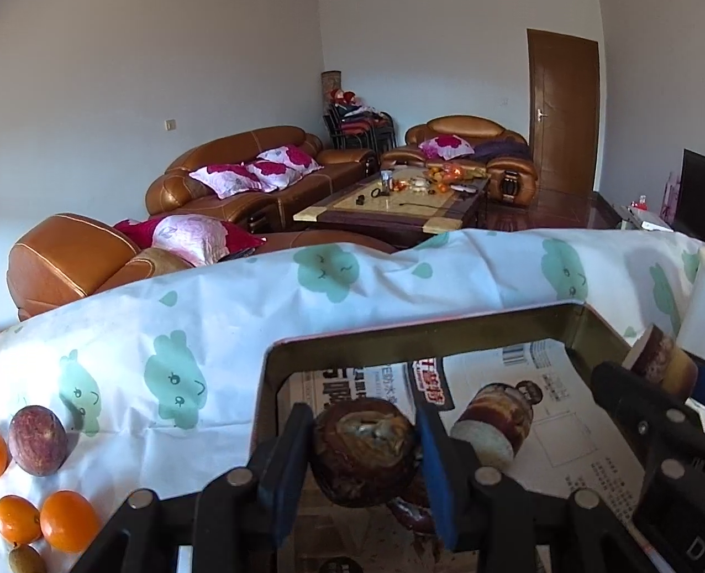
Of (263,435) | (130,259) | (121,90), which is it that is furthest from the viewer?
(121,90)

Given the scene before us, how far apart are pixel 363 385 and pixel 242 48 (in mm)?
3670

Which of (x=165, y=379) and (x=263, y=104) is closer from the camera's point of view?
(x=165, y=379)

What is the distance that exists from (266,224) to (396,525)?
208.7 cm

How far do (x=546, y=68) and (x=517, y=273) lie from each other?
4.344 m

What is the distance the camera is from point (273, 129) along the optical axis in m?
3.048

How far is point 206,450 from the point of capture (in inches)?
6.52

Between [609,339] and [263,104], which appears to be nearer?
[609,339]

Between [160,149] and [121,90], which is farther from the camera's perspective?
[160,149]

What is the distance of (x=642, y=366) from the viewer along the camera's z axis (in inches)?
3.44

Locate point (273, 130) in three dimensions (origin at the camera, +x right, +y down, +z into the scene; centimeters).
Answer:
(-77.8, -156.4, 304.7)

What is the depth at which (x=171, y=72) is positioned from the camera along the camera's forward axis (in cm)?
206.6

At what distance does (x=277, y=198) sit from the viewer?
2178mm

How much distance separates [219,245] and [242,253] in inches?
5.97

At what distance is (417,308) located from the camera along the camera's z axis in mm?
196

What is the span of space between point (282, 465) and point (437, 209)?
1544 mm

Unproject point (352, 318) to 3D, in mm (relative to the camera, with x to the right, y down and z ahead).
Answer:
(0, 18, 195)

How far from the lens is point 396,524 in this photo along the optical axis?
123 mm

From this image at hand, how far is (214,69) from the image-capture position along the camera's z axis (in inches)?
96.05

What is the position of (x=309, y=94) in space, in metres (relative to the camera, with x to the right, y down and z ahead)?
(-0.543, -2.418, 3.738)

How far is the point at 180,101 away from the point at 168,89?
0.554ft

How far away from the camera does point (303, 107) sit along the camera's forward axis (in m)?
3.682

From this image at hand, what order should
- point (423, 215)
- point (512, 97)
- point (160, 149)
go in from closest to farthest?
point (423, 215) < point (160, 149) < point (512, 97)
